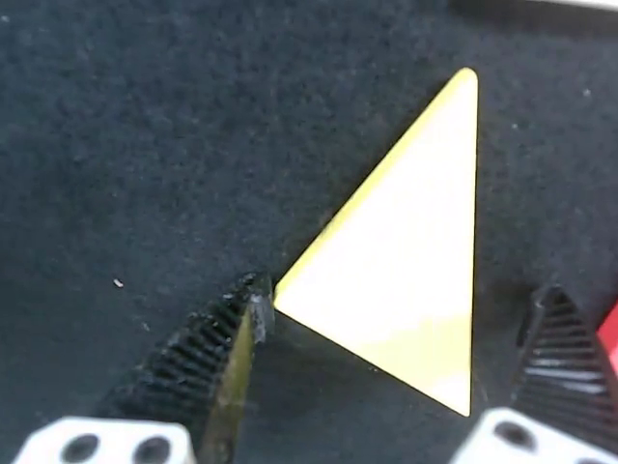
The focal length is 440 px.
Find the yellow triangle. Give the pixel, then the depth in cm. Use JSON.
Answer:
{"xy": [406, 262], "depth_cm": 12.0}

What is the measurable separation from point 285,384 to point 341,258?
0.171ft

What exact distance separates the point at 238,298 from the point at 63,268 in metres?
0.051

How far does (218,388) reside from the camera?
8.8 cm

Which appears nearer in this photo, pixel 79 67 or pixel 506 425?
pixel 506 425

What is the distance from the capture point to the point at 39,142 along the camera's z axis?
105 mm

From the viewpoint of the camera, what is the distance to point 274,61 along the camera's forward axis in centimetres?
9.6

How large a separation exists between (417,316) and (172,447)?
80mm

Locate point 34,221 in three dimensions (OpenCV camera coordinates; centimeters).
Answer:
(-7.0, -0.1, 11.5)

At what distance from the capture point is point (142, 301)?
0.418 ft

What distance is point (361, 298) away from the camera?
126mm

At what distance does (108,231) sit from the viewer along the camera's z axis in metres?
0.116

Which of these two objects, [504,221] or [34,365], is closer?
[504,221]

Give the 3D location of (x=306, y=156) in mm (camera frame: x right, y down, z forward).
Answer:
(1, -17, 107)

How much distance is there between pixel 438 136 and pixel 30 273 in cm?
11.4

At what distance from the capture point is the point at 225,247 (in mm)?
119

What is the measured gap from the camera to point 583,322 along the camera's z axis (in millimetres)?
100

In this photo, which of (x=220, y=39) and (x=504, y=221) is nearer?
(x=220, y=39)
